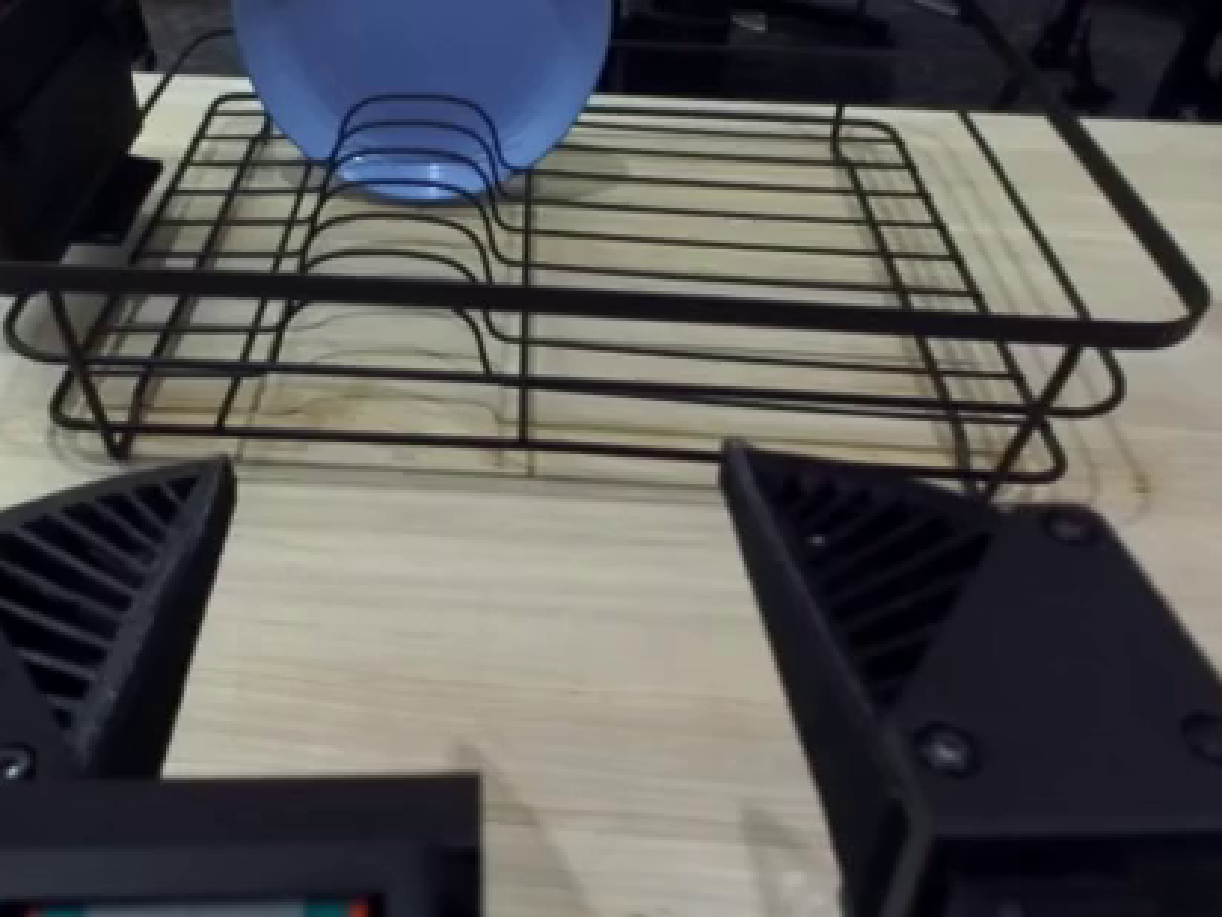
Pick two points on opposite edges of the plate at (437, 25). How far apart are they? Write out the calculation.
Real span ≈ 17.5 cm
Edges: (235, 25), (609, 25)
Span in the image = 609 - 235 = 374 px
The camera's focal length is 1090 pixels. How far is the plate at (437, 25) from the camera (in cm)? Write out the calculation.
Distance = focal length * real span / span in the image = 1090 * 17.5 / 374 = 51.0 cm
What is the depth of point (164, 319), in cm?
47.1
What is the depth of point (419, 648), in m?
0.34
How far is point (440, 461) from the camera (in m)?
0.41
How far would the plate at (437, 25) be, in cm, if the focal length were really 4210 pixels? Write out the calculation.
Distance = focal length * real span / span in the image = 4210 * 17.5 / 374 = 197.0 cm
